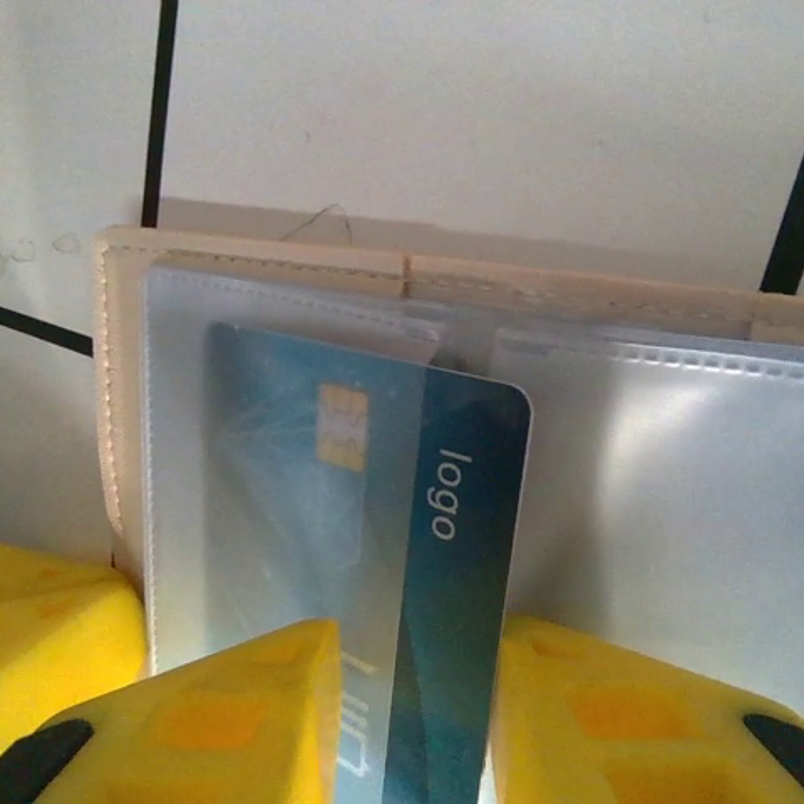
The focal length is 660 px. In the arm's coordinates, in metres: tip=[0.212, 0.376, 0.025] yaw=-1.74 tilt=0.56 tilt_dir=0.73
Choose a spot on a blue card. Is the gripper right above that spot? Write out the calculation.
Blue card: pixel (364, 505)
Going straight down, the gripper lands at: (409, 653)
Error right in the picture ≈ -0.006 m
Error up in the picture ≈ 0.021 m
Picture right, in the arm's axes = (cos(yaw), sin(yaw)) = (cos(-1.74), sin(-1.74)) = (-0.168, -0.986)
Picture up, in the arm's axes = (-sin(yaw), cos(yaw)) = (0.986, -0.168)
Move = error right * picture right + error up * picture up = -0.006 * (-0.168, -0.986) + 0.021 * (0.986, -0.168) = (0.022, 0.002) m
New position = tip + move = (0.212, 0.376) + (0.022, 0.002) = (0.234, 0.378) m
Distance to move = sqrt(0.022^2 + 0.002^2) = 0.022 m
Lined up (within 0.02 m)? 0.022 >= 0.02, so no
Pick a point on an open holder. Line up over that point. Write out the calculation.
Open holder: pixel (263, 270)
Going straight down, the gripper lands at: (409, 653)
Error right in the picture ≈ -0.027 m
Error up in the picture ≈ 0.055 m
Picture right, in the arm's axes = (cos(yaw), sin(yaw)) = (cos(-1.74), sin(-1.74)) = (-0.168, -0.986)
Picture up, in the arm's axes = (-sin(yaw), cos(yaw)) = (0.986, -0.168)
Move = error right * picture right + error up * picture up = -0.027 * (-0.168, -0.986) + 0.055 * (0.986, -0.168) = (0.059, 0.017) m
New position = tip + move = (0.212, 0.376) + (0.059, 0.017) = (0.271, 0.393) m
Distance to move = sqrt(0.059^2 + 0.017^2) = 0.061 m
Lined up before moving (within 0.02 m)? 0.061 >= 0.02, so no
